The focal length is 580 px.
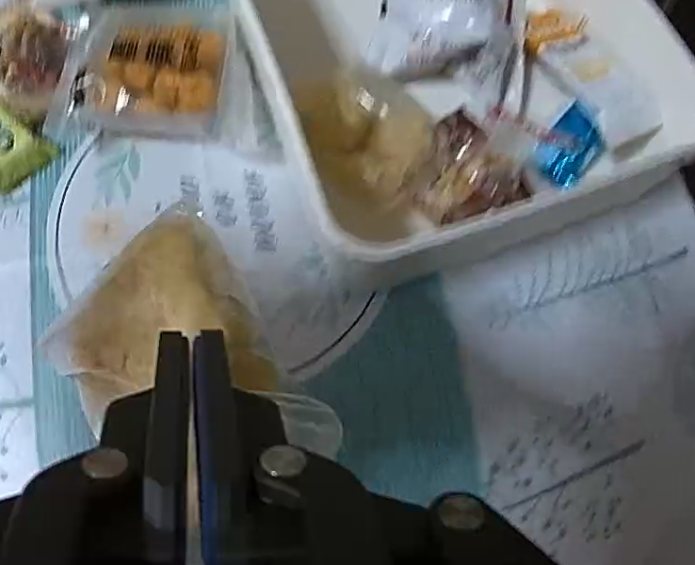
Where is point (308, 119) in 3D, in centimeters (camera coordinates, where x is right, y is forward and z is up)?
(-2.1, 31.9, 9.2)

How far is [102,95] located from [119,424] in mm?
264

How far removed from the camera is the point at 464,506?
0.080m

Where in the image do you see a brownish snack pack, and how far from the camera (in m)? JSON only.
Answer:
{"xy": [24, 46], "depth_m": 0.304}

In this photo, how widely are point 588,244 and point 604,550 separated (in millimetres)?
184

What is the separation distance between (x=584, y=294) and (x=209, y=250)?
0.839 feet

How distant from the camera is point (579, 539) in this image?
292 millimetres

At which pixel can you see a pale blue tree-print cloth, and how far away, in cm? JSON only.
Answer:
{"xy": [590, 395], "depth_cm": 31.6}

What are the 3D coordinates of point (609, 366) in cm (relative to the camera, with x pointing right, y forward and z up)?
(16.1, 32.2, -5.4)

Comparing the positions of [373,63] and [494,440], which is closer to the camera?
[494,440]

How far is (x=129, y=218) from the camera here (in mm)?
320

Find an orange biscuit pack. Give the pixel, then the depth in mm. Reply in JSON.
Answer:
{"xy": [162, 72], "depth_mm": 306}

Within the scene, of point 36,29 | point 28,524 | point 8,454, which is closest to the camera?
point 28,524

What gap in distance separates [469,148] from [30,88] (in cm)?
27.6

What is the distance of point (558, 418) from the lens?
0.311 m

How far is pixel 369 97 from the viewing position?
31.9 centimetres

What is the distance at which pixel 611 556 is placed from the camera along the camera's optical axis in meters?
0.290

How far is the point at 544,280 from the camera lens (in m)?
0.334

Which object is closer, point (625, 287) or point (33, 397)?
point (33, 397)

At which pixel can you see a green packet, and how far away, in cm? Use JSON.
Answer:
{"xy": [2, 140], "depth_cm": 30.8}

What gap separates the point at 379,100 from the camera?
1.058 feet

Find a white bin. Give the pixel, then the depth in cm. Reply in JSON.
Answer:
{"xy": [647, 39], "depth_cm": 30.9}
